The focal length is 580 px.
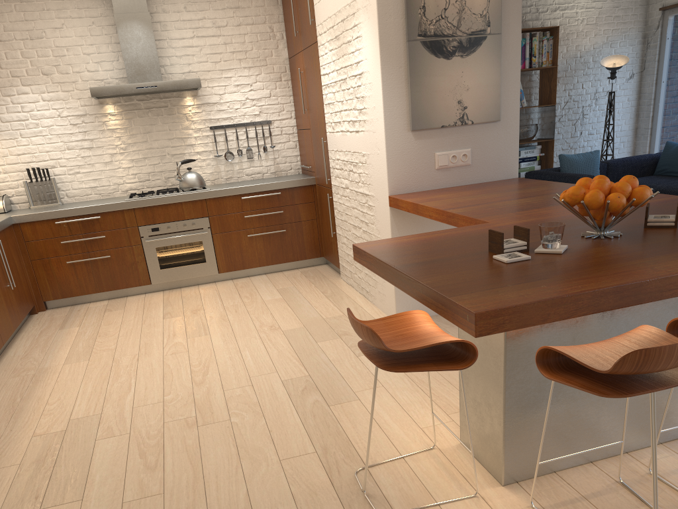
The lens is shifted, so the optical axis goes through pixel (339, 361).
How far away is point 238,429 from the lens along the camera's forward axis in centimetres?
301

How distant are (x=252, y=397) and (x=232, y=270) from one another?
292 centimetres

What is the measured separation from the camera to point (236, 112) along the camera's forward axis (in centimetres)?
600

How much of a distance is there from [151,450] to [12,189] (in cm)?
419

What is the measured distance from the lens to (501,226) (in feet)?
8.49

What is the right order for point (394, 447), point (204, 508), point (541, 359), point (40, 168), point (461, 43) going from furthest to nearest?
point (40, 168) → point (461, 43) → point (394, 447) → point (204, 508) → point (541, 359)

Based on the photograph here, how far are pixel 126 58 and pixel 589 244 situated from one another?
4890 mm

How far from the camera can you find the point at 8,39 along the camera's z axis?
5.27m

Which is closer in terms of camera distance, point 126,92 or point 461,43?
point 461,43

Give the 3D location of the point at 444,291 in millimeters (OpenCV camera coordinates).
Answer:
(323, -215, 1764)

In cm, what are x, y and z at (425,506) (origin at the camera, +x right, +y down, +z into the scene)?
(34, 56, 227)

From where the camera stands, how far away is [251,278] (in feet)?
19.6

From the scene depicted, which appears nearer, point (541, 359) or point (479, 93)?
point (541, 359)

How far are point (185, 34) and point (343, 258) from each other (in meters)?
2.71

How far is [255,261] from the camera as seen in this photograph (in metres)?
5.99

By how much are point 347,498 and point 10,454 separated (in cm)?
185

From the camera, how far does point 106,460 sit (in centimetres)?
285

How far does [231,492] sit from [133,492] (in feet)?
1.49

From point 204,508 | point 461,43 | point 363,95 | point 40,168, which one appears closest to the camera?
point 204,508

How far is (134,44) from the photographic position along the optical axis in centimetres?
528

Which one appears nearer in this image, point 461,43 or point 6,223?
point 461,43

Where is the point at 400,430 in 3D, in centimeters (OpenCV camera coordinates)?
(30, 34, 284)

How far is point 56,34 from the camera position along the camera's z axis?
535 centimetres
